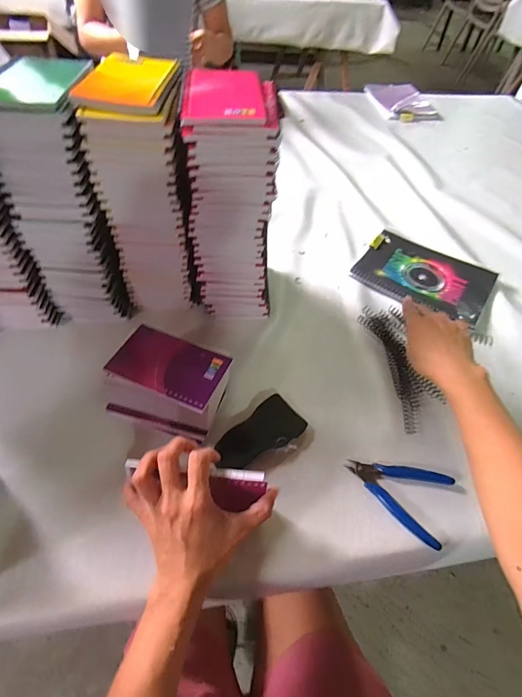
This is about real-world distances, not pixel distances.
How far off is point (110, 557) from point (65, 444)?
151 mm

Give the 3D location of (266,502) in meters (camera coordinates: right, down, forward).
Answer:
(0.005, 0.147, 0.358)

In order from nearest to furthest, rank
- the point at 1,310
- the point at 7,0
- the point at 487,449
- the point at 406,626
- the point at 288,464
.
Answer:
the point at 487,449 → the point at 288,464 → the point at 1,310 → the point at 406,626 → the point at 7,0

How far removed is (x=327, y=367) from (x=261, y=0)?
2058 millimetres

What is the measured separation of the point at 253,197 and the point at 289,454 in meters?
0.301

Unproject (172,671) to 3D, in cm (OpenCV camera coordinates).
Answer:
(-7.1, 25.8, 30.0)

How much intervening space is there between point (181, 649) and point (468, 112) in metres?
1.392

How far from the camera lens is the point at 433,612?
1025mm

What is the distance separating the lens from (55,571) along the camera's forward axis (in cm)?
36.6

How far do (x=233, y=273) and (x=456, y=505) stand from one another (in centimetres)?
38.9

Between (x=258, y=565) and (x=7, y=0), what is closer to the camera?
(x=258, y=565)

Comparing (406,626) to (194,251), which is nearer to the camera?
(194,251)

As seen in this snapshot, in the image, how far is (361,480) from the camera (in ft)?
1.420

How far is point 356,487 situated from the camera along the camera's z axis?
1.414ft

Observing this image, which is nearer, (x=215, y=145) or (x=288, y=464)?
(x=215, y=145)

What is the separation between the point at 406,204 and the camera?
78.4cm

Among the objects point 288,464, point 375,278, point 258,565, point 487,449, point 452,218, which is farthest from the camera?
point 452,218

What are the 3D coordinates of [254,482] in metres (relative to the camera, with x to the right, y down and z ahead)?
(-0.006, 0.128, 0.356)

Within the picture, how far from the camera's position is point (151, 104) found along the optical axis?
0.362m

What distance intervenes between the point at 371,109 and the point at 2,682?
175.3 cm

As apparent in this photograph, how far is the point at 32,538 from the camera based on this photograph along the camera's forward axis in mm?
383

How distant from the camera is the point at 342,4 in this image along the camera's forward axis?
5.895ft

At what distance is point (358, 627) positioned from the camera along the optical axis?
1.023m
